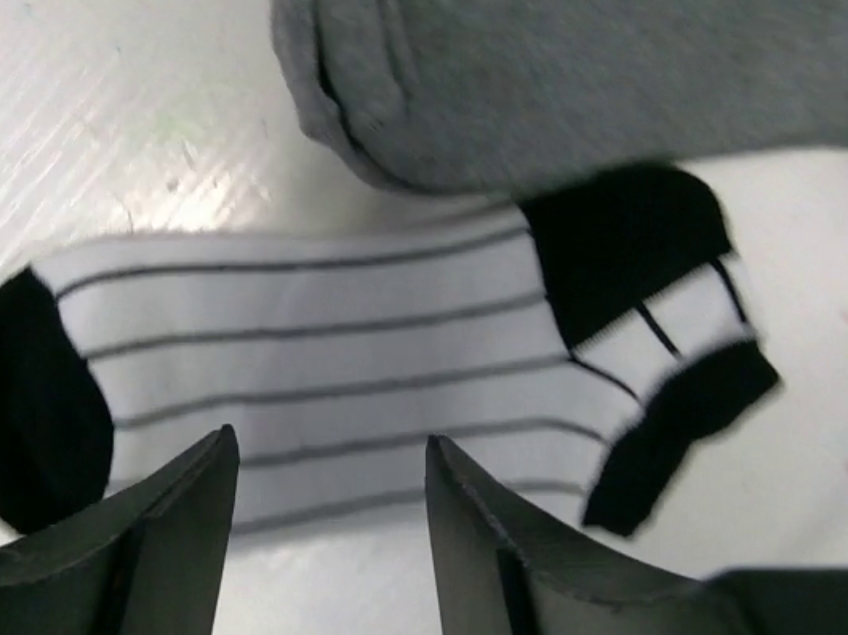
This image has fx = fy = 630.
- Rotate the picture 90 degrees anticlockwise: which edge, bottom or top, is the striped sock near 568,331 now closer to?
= top
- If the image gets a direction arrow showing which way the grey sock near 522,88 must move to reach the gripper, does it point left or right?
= left
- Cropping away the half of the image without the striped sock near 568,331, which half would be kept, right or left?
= right
